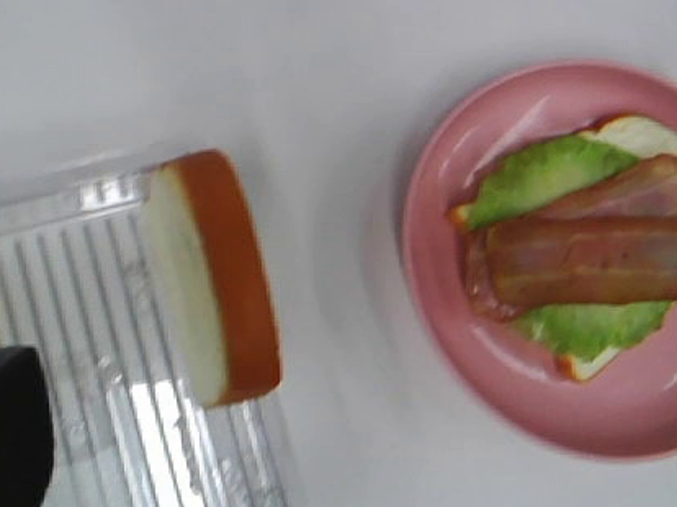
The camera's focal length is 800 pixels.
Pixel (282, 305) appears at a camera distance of 42.3 cm.
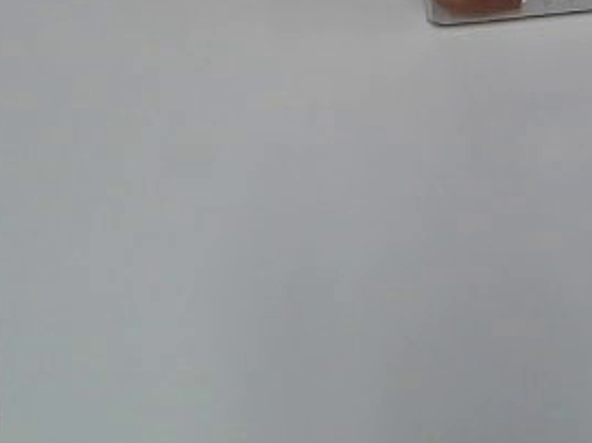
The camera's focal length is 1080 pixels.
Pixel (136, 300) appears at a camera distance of 41.2 cm.
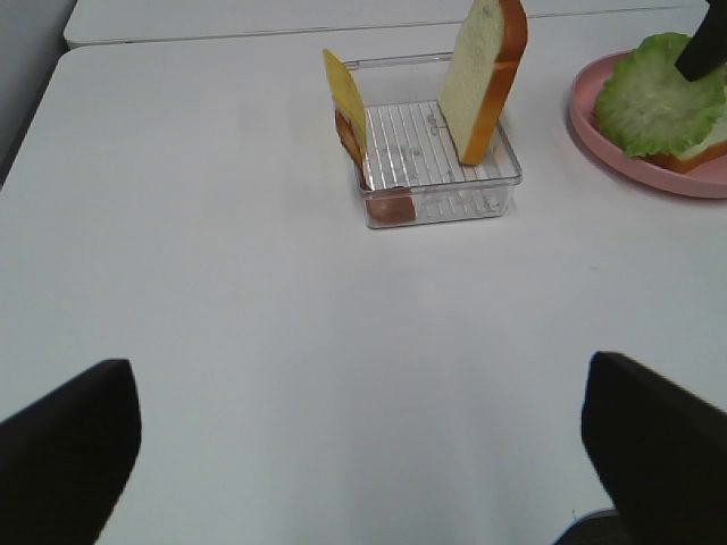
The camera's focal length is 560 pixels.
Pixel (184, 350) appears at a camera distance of 40.6 cm.
